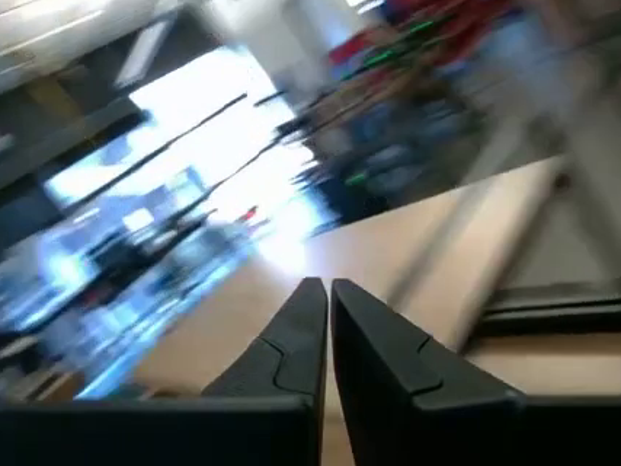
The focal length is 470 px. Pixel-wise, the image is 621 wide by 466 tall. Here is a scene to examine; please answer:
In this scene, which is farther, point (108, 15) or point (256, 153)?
point (256, 153)

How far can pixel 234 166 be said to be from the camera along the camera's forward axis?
4.041 meters

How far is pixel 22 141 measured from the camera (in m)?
3.347

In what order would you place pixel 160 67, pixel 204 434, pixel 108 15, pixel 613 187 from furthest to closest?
pixel 160 67
pixel 108 15
pixel 613 187
pixel 204 434

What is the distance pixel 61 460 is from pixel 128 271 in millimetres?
3811

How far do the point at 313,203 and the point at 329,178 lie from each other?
357mm

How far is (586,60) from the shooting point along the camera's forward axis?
3343 mm

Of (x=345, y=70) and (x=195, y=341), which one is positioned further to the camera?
(x=345, y=70)

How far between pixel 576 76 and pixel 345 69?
1.627 metres

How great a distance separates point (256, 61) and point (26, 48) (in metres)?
1.691

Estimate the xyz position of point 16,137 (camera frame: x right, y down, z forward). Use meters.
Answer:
(-2.137, -0.693, 3.334)

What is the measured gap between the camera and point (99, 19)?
3.249 meters

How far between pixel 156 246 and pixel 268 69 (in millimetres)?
1721

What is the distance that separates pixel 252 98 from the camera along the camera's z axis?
4.002 metres

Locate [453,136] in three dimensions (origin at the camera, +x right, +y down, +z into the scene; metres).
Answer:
(1.062, -0.724, 3.575)

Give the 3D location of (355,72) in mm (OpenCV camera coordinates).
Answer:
(334, -1199, 3530)

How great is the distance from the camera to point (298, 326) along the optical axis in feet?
0.265

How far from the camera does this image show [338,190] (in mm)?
3804

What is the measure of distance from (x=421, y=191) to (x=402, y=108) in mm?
647

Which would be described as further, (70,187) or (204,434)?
(70,187)

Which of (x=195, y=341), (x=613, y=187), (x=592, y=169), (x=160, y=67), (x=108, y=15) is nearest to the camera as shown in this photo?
(x=195, y=341)

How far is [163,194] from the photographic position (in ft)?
12.428

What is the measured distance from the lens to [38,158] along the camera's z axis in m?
3.378
